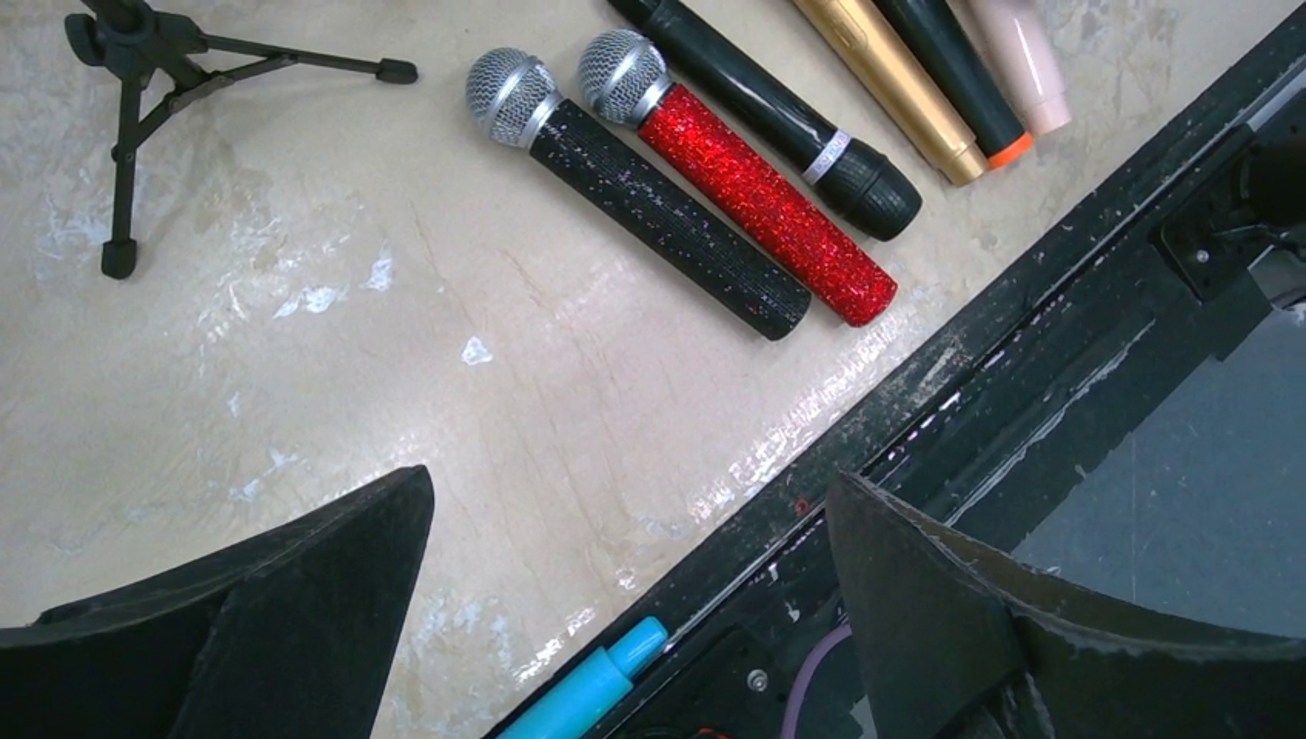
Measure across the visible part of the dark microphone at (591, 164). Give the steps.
Real span ≈ 23.0 cm
Edge pixels: (474, 64), (788, 332)
Apparent span = √((788 - 474)² + (332 - 64)²) = 413 px
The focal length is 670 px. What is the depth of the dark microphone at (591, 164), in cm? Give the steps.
Depth = focal length × real span / apparent span = 670 × 23.0 / 413 = 37.3 cm
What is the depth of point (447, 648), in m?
0.39
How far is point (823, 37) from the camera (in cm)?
43.2
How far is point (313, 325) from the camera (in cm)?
37.5
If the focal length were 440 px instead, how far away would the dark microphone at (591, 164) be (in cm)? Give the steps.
Depth = focal length × real span / apparent span = 440 × 23.0 / 413 = 24.5 cm
